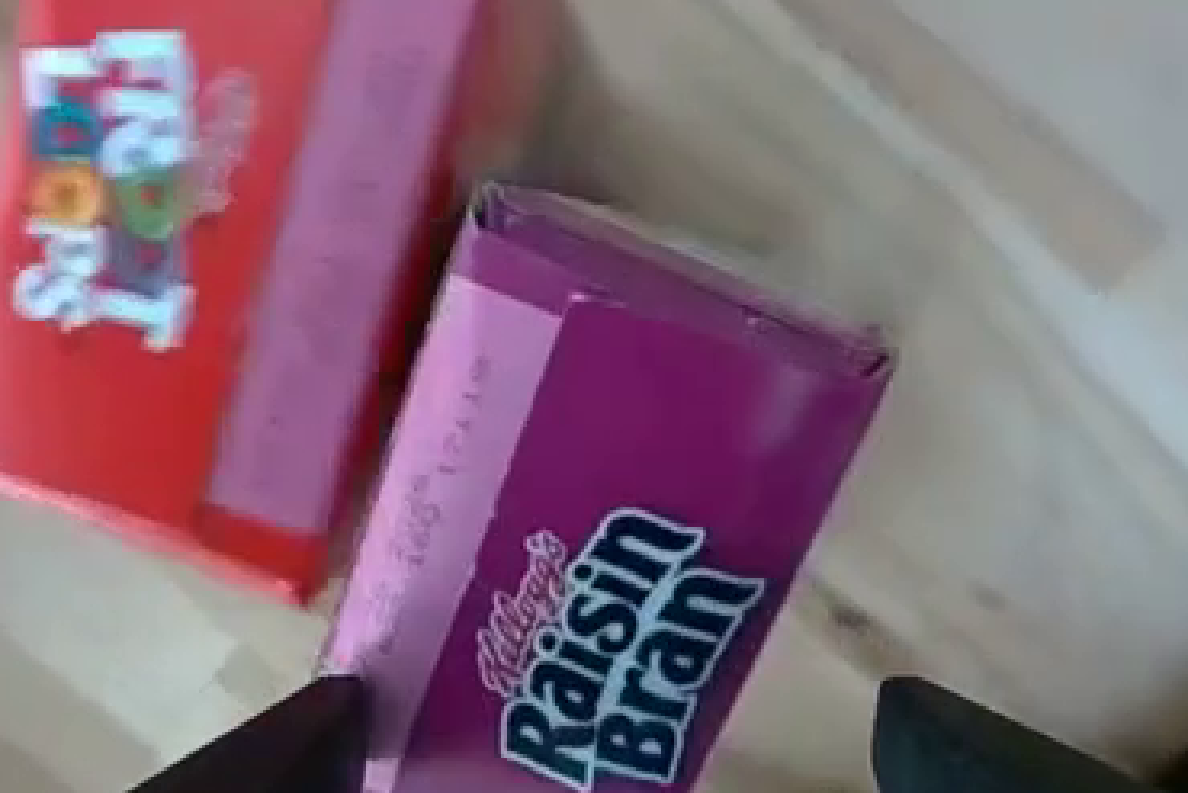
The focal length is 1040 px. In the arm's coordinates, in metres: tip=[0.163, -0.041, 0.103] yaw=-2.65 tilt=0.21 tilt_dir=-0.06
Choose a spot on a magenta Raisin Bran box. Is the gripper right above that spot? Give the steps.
Magenta Raisin Bran box: pixel (598, 656)
Going straight down, the gripper lands at: (635, 728)
Offset right in the image ≈ -0.003 m
Offset up in the image ≈ 0.012 m
Image right, in the arm's axes = (cos(yaw), sin(yaw)) = (cos(-2.65), sin(-2.65)) = (-0.882, -0.472)
Image up, in the arm's axes = (-sin(yaw), cos(yaw)) = (0.472, -0.882)
Move = offset right × image right + offset up × image up = -0.003 × (-0.882, -0.472) + 0.012 × (0.472, -0.882) = (0.008, -0.009) m
New position = tip + move = (0.163, -0.041) + (0.008, -0.009) = (0.171, -0.050) m
Length of the move = √(0.008² + (-0.009)²) = 0.012 m
Lined up (within 0.02 m)? 0.012 < 0.02, so yes
